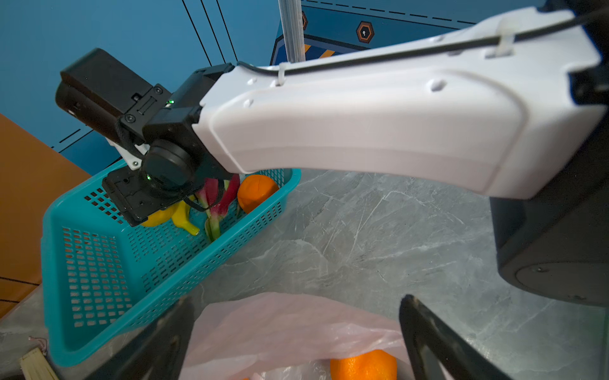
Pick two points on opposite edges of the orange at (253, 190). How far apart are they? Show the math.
Actual size ≈ 6.7 cm
Endpoints: (238, 203), (270, 178)
Apparent size = √((270 − 238)² + (203 − 178)²) = 41 px
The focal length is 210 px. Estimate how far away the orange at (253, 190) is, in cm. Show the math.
Depth = focal length × actual size ÷ apparent size = 210 × 6.7 ÷ 41 = 34.3 cm
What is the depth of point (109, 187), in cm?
25.3
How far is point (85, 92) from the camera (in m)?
0.17
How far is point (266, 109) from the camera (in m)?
0.12
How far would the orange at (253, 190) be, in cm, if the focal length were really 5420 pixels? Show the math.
Depth = focal length × actual size ÷ apparent size = 5420 × 6.7 ÷ 41 = 885.7 cm
